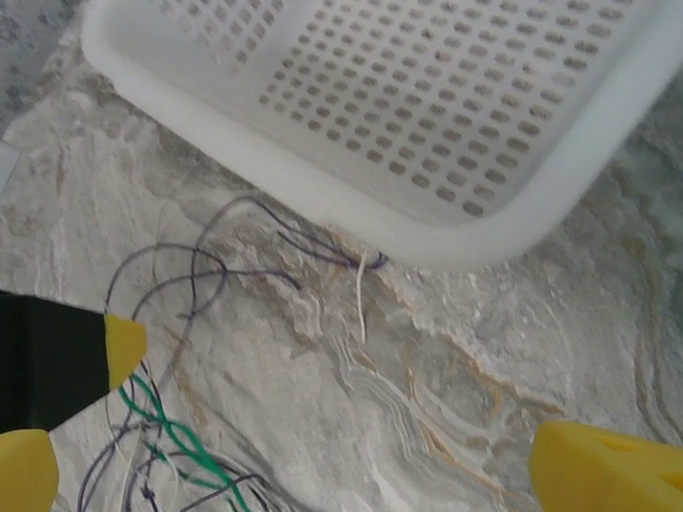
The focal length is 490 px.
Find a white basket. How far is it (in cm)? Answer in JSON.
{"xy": [430, 110], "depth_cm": 26.4}
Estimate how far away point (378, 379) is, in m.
0.245
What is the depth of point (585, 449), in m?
0.079
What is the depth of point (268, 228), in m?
0.300
